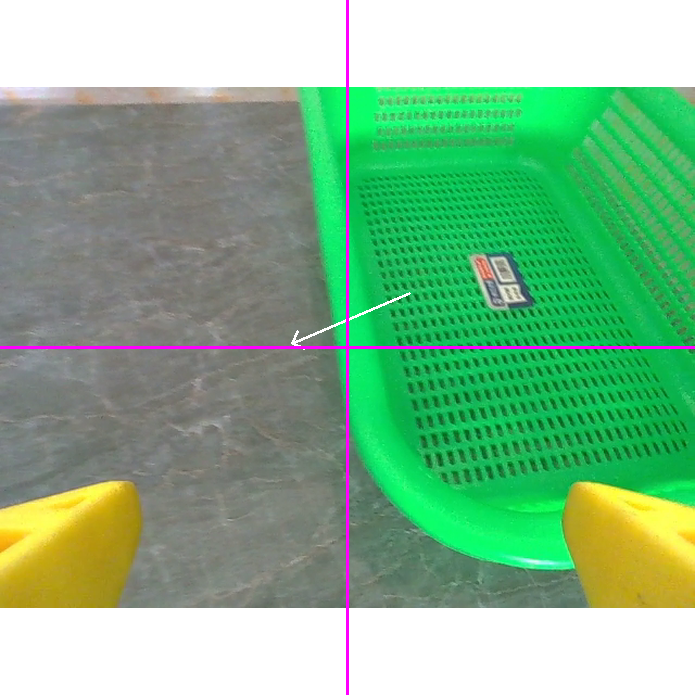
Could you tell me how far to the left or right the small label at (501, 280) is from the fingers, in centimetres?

right by 11.2 cm

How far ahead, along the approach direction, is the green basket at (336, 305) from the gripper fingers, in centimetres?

around 10.3 cm

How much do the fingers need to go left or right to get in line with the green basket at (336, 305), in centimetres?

left by 0.7 cm

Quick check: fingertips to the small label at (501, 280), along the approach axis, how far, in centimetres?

around 23.9 cm

